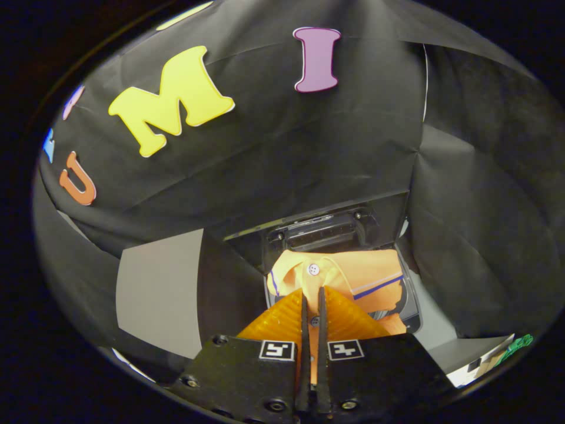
<question>how much behind the spot at 355,221 is the spot at 425,141
Measure in centimetres.</question>
<answer>Roughly 17.1cm.</answer>
<question>Which is the more distant of the spot at 329,346 and the spot at 471,244?</question>
<answer>The spot at 471,244.</answer>
<question>Check: the spot at 184,287 nearer than 61cm to camera?</question>
<answer>Yes.</answer>
<question>The spot at 323,185 is how far from the camera in centimetres?</question>
<answer>Roughly 73.3cm.</answer>
<question>Depth estimate for the spot at 169,202, please. Measure in centimetres.</question>
<answer>Roughly 67.5cm.</answer>
<question>dist the spot at 471,244 to the spot at 329,346 in centimetres?</question>
<answer>Roughly 77.6cm.</answer>
<question>The spot at 169,202 from the spot at 184,287, distance in centimetres?</question>
<answer>Roughly 52.5cm.</answer>
